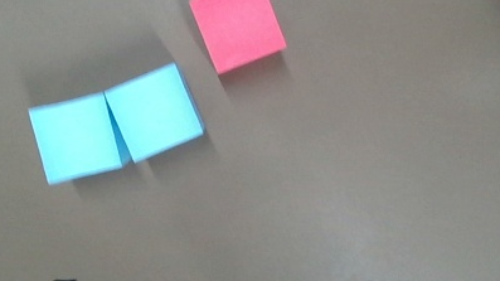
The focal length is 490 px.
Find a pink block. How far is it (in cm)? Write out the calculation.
Location: (233, 15)
Edges: (203, 37), (273, 10)
Span in pixels = sqrt((273 - 203)^2 + (37 - 10)^2) = 75 px
Physical span: about 5.9 cm
Depth = focal length * physical span / span in pixels = 490 * 5.9 / 75 = 38.5 cm
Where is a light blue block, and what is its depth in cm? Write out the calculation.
Location: (153, 106)
Edges: (140, 77), (170, 148)
Span in pixels = sqrt((170 - 140)^2 + (148 - 77)^2) = 77 px
Physical span: about 6.1 cm
Depth = focal length * physical span / span in pixels = 490 * 6.1 / 77 = 38.8 cm
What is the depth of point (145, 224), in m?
0.457
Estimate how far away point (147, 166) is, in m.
0.452
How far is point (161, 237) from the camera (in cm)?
46.0
